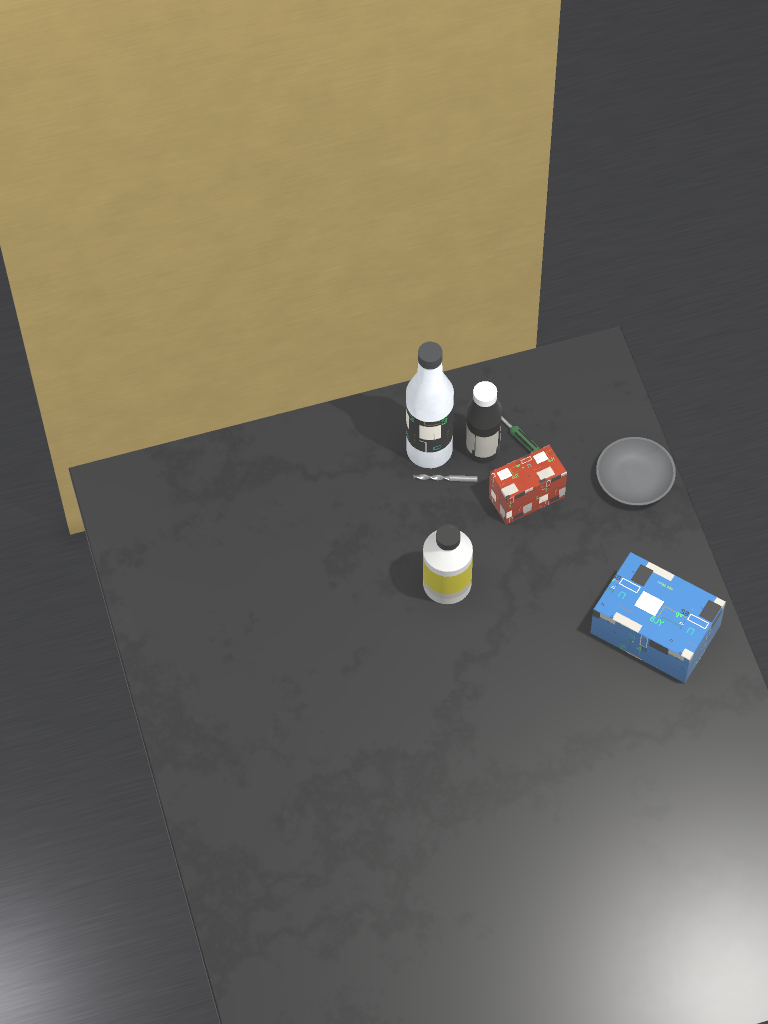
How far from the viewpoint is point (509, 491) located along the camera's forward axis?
3283 mm

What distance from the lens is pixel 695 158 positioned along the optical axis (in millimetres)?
4537

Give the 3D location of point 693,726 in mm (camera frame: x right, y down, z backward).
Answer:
(379, 263, -3193)

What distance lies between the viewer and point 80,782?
3.97m

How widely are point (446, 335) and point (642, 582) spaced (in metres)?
0.89

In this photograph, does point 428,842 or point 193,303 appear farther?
point 193,303

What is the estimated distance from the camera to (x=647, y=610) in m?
3.20

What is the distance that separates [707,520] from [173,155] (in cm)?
119.8

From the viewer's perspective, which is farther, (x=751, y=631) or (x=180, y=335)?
(x=751, y=631)

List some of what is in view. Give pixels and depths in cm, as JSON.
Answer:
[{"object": "bottle", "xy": [447, 565], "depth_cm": 320.0}, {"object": "bowl", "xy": [635, 471], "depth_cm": 336.6}]

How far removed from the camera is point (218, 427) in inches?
158.93

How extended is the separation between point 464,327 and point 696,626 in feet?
3.12

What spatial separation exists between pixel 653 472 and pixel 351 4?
2.328 feet

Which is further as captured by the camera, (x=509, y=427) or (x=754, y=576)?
(x=754, y=576)

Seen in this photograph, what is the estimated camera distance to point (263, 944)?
306.1 centimetres

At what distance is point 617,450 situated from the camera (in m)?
3.37

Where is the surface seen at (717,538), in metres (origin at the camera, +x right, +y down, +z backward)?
(0.533, 0.042, -4.166)

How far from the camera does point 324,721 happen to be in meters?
3.20
